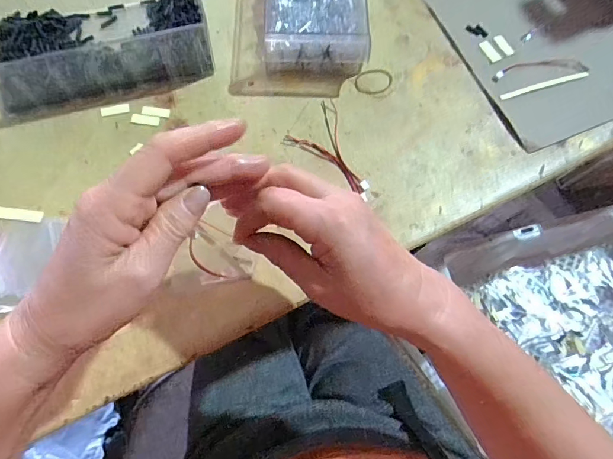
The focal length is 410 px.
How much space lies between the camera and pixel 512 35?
45.3cm

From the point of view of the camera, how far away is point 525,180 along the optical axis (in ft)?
1.32

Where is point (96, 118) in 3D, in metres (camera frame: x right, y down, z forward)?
(-0.214, -0.113, 0.401)

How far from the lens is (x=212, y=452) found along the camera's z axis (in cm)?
44.8

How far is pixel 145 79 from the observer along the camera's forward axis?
406mm

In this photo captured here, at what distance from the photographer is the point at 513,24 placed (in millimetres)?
458

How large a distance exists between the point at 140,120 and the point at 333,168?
0.20m

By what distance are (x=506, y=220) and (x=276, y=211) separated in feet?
2.94

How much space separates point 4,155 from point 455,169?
1.458 ft

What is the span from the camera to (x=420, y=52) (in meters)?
0.45

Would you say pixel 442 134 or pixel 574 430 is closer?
pixel 574 430

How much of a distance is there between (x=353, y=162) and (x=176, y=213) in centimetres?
22.6

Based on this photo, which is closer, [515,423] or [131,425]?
[515,423]

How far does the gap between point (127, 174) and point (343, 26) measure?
1.075 ft

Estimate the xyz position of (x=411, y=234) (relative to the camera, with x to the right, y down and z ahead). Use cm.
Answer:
(9.7, 0.5, 38.0)

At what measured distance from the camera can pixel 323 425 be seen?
1.540ft

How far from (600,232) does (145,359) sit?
33.80 inches

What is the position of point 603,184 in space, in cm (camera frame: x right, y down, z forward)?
(81.6, -12.5, 116.2)

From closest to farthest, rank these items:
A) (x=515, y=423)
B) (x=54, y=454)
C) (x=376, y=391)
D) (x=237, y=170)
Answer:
(x=237, y=170) → (x=515, y=423) → (x=376, y=391) → (x=54, y=454)

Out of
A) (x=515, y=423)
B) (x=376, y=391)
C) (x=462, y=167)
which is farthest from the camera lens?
(x=376, y=391)

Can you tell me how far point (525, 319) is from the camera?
2.542 ft

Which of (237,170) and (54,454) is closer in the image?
(237,170)

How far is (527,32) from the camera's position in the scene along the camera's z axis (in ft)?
1.48
